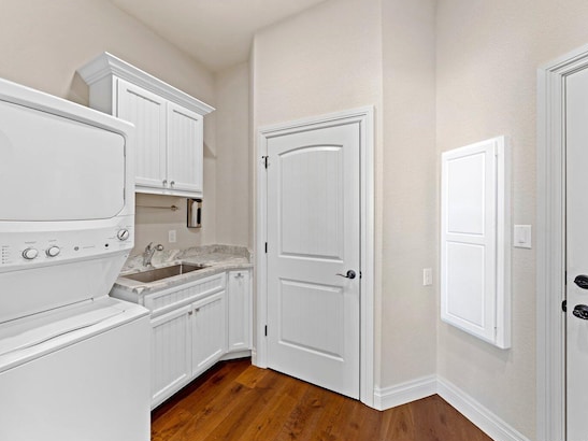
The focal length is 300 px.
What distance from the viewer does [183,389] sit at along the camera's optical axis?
2185 millimetres

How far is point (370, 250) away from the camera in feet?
6.68

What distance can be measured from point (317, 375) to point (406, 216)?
1.36 metres

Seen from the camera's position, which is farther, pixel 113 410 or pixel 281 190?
pixel 281 190

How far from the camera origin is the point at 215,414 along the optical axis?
75.6 inches

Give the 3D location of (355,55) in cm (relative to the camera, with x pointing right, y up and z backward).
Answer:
(43, 116, -210)

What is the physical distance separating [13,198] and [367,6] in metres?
2.29

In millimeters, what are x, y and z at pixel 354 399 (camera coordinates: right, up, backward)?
(419, -1249, -2074)

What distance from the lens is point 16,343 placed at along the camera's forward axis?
1.13 m

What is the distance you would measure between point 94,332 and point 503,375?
7.07 ft

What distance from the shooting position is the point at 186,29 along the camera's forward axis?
2559mm

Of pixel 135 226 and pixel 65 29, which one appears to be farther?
pixel 135 226

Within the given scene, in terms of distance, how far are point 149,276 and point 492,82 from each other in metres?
2.75

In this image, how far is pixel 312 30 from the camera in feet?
7.50

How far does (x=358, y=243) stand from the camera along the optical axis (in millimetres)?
2088

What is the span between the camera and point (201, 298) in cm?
225

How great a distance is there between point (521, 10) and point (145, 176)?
2465 millimetres

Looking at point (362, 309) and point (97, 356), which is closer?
point (97, 356)

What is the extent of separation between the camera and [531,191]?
1571mm

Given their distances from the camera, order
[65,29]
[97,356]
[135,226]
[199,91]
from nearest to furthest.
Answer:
[97,356]
[65,29]
[135,226]
[199,91]

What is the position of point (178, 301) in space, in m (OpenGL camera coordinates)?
(-0.80, -0.56, -2.04)

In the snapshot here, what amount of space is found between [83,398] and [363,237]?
1723 millimetres

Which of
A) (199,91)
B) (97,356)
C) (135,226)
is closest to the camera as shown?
(97,356)
